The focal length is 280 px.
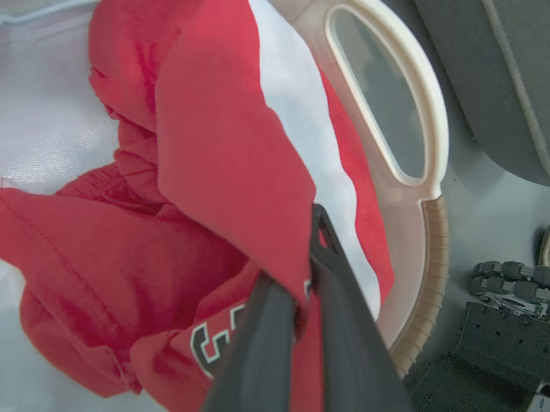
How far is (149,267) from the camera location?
0.154 metres

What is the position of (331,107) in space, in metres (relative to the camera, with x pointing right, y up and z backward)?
(0.032, 0.055, -0.151)

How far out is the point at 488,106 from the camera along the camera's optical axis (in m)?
0.293

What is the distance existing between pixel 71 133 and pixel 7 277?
85 mm

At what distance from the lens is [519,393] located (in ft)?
0.792

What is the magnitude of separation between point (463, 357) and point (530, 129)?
26.8 cm

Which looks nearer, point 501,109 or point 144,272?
point 144,272

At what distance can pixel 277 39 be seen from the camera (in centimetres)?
13.8

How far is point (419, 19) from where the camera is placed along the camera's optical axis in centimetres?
32.2

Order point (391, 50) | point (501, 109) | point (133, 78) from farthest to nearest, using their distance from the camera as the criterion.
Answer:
point (501, 109) > point (133, 78) > point (391, 50)

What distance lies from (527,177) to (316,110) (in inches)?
13.05

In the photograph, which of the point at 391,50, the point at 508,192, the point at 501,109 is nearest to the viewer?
the point at 391,50

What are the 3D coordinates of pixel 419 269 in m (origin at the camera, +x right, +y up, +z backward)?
(0.086, -0.037, -0.160)

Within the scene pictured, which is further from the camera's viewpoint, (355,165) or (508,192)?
(508,192)

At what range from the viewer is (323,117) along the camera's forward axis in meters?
0.148

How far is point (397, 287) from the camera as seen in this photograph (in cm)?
16.6

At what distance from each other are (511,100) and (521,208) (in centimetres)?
30.4

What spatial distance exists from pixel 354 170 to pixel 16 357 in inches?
8.50

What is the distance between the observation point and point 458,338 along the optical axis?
35.1 centimetres

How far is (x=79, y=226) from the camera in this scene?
0.503 feet

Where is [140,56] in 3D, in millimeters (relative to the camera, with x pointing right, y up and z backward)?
(-68, 76, -144)

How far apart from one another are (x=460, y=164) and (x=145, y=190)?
1.358 feet

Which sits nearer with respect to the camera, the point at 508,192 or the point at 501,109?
the point at 501,109
